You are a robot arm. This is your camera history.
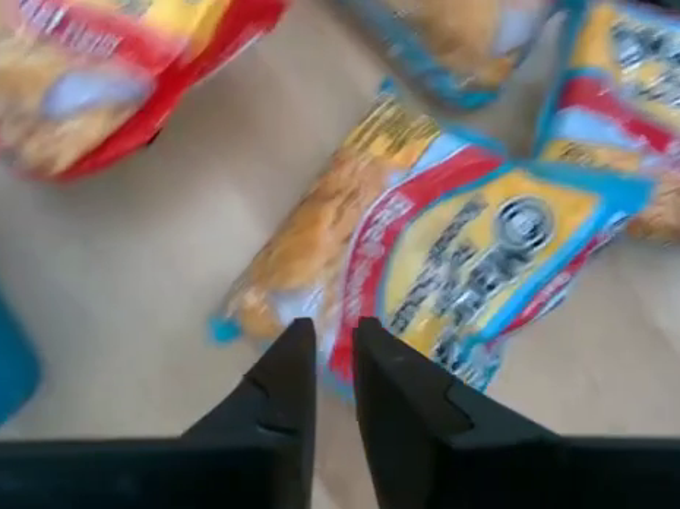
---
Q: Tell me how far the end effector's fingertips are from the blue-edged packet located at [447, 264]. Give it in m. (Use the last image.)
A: 0.089 meters
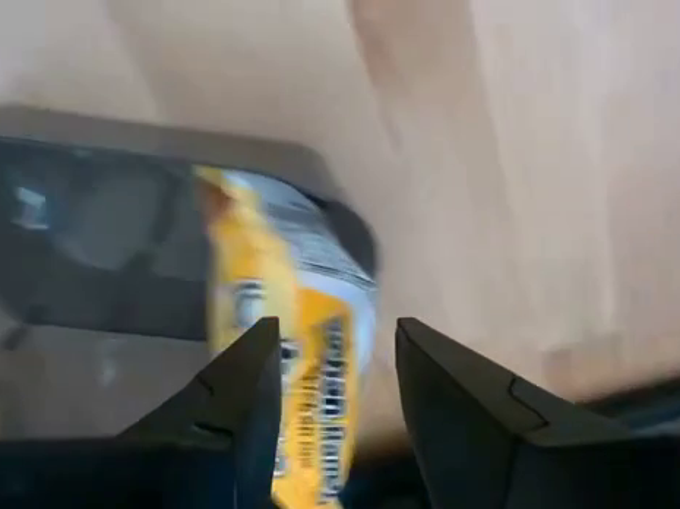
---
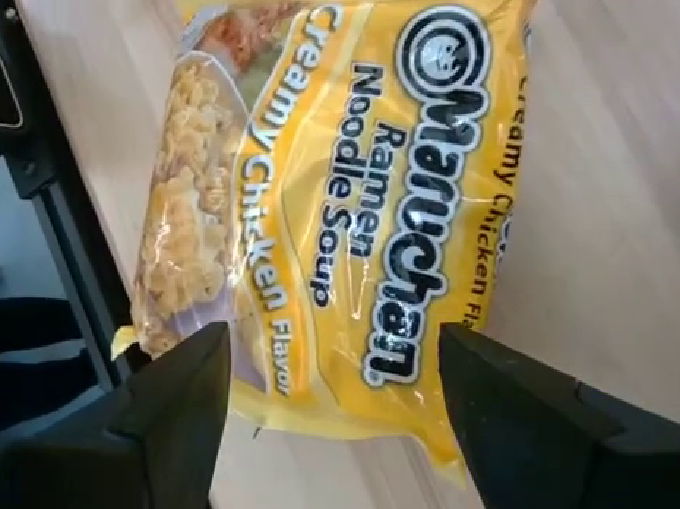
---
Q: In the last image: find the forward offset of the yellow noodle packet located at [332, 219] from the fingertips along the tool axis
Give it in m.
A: 0.031 meters
